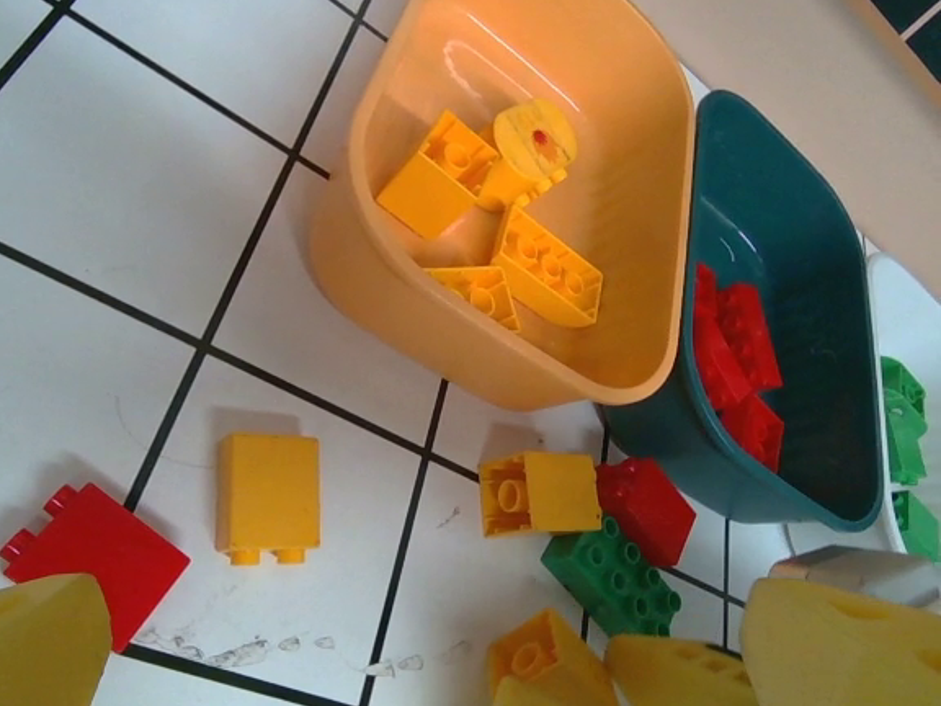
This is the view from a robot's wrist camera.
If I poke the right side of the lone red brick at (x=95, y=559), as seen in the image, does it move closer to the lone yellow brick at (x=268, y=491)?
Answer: no
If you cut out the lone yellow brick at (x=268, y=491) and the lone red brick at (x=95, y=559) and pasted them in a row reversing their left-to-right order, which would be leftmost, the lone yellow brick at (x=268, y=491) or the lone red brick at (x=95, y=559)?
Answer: the lone yellow brick
